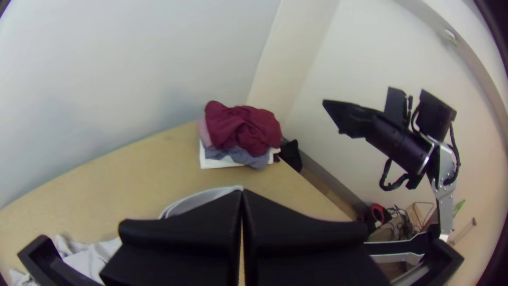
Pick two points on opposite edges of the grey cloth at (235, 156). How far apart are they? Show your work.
Real span ≈ 20.8 cm
Endpoints: (205, 153), (268, 160)
Span in pixels = sqrt((268 - 205)^2 + (160 - 153)^2) = 63 px
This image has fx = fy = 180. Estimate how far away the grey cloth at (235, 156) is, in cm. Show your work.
Depth = focal length * real span / span in pixels = 180 * 20.8 / 63 = 59.4 cm
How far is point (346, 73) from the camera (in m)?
1.406
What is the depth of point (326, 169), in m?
1.986
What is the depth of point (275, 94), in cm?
135.3
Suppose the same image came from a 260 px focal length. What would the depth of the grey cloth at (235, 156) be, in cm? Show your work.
Depth = focal length * real span / span in pixels = 260 * 20.8 / 63 = 85.8 cm
